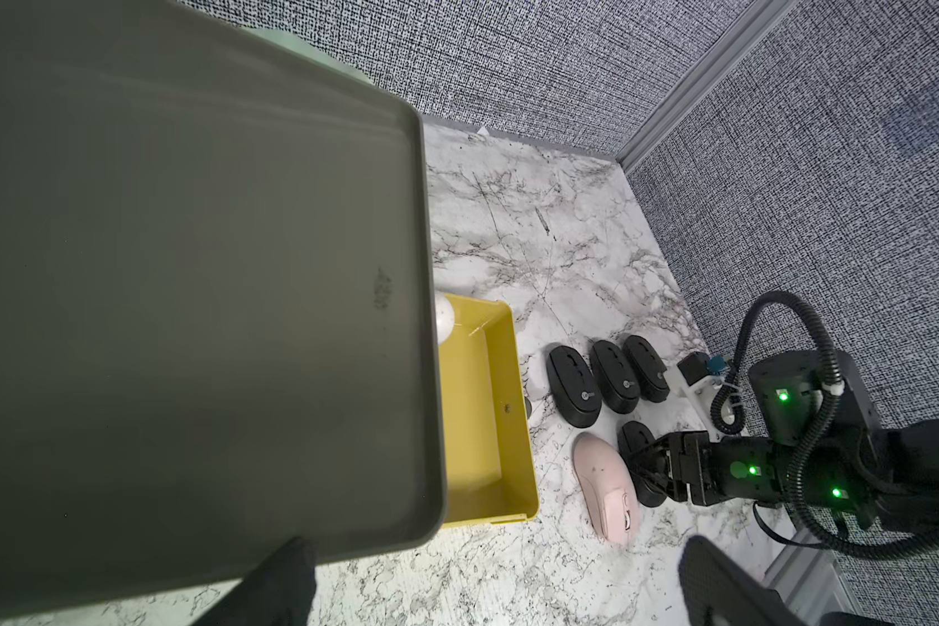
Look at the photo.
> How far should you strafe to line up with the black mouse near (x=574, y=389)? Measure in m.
0.102 m right, more or less.
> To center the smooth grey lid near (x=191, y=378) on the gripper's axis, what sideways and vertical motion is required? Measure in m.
The gripper should go 0.090 m left and 0.027 m up.
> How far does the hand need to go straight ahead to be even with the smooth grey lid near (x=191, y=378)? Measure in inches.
It's 1.3 in.
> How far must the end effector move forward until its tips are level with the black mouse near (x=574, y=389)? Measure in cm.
30.2 cm or so.
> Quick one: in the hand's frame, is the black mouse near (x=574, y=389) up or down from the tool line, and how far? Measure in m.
For the arm to point straight at the black mouse near (x=574, y=389), its up/down shift in the end effector's frame is 0.158 m down.
